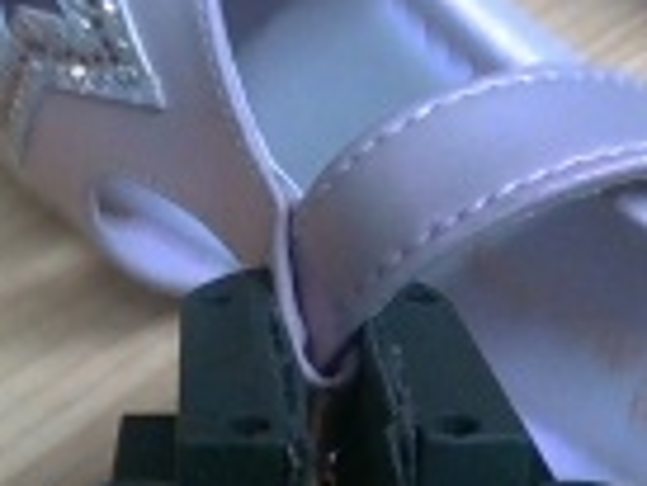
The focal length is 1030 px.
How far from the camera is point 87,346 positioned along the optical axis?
0.163 metres

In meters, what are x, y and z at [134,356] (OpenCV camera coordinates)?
(-0.031, 0.019, 0.164)

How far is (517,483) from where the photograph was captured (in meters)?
0.080

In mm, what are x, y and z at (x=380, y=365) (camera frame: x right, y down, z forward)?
(5, 11, 91)

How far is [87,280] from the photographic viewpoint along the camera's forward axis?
17.1cm

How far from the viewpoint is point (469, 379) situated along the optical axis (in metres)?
0.088

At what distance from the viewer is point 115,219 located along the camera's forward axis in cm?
15.3

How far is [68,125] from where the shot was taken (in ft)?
0.444

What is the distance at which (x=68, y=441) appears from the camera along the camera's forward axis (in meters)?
0.152

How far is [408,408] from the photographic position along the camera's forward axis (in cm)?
8.4

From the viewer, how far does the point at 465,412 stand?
83 mm

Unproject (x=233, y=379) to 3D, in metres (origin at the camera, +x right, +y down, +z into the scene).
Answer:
(-0.008, 0.012, 0.087)
